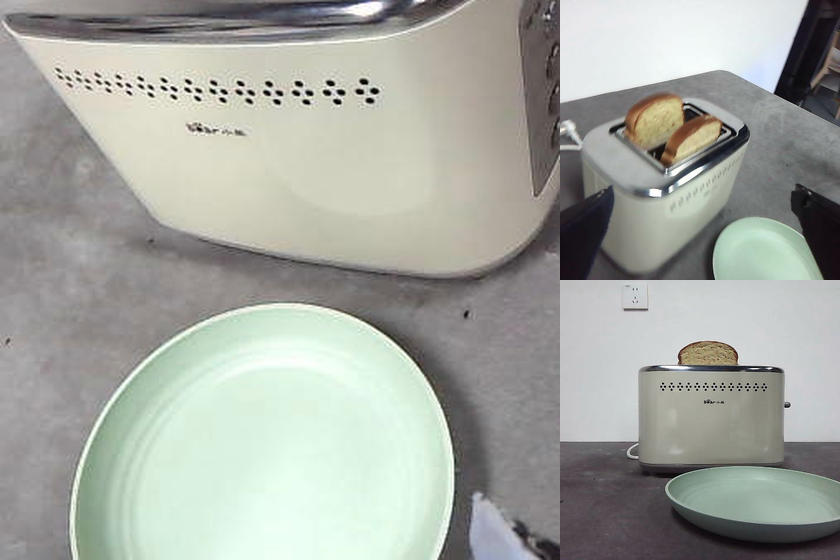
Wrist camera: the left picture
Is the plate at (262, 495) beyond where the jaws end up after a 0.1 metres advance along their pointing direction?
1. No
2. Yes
2. Yes
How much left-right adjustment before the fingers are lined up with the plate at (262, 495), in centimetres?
2.0 centimetres right
